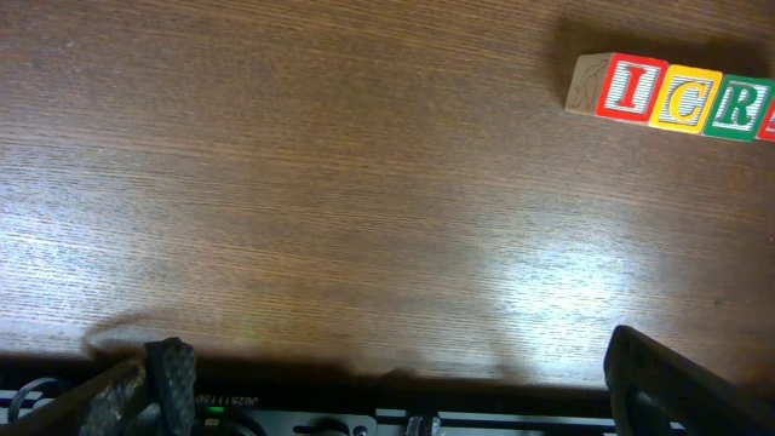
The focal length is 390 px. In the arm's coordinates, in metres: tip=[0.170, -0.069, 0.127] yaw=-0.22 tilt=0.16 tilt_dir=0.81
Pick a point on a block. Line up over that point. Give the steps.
Block: pixel (690, 86)
Going straight down, the gripper lands at: (366, 200)
Error right in the image ≈ 0.158 m
Error up in the image ≈ 0.066 m
Image right, in the arm's axes = (cos(yaw), sin(yaw)) = (cos(-0.22), sin(-0.22)) = (0.976, -0.218)
Image up, in the arm's axes = (-sin(yaw), cos(yaw)) = (0.218, 0.976)
Move = error right × image right + error up × image up = 0.158 × (0.976, -0.218) + 0.066 × (0.218, 0.976) = (0.169, 0.030) m
New position = tip + move = (0.170, -0.069) + (0.169, 0.030) = (0.339, -0.039) m
Distance to move = √(0.169² + 0.030²) = 0.172 m
Lined up already (within 0.02 m)? 0.172 ≥ 0.02, so no
